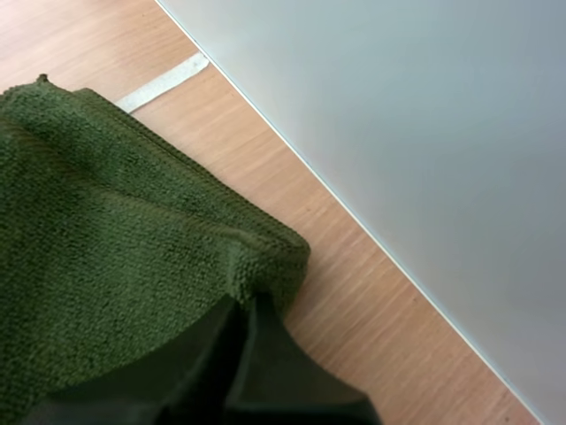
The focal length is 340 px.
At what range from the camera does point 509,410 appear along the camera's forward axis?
0.119 meters

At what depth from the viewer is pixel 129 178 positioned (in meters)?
0.147

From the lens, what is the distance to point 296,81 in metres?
0.163

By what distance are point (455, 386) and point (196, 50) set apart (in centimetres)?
20.4

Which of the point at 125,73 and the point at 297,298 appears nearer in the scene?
the point at 297,298

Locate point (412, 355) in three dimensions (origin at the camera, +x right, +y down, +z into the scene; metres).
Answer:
(0.047, 0.052, 0.128)

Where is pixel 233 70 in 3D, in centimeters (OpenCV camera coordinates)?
(-2.8, -7.7, 18.2)

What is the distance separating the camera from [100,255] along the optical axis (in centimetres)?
13.5

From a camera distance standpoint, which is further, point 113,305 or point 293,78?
point 293,78

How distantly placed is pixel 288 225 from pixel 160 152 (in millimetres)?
65

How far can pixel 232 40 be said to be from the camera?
183 millimetres

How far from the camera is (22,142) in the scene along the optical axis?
0.140m

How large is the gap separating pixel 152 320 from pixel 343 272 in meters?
0.076

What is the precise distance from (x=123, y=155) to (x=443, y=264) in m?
0.141

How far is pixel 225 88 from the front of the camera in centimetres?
18.1

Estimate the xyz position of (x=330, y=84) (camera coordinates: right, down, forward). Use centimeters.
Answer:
(2.0, -5.9, 15.5)

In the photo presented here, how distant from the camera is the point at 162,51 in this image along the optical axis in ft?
0.636

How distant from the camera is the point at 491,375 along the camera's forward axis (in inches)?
4.88

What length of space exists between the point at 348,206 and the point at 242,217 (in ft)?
0.152

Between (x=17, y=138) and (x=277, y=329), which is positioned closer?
(x=277, y=329)

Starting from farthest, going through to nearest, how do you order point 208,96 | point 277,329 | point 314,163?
1. point 208,96
2. point 314,163
3. point 277,329

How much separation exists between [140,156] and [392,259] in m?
0.116

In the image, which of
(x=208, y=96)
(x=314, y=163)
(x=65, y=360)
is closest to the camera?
(x=65, y=360)
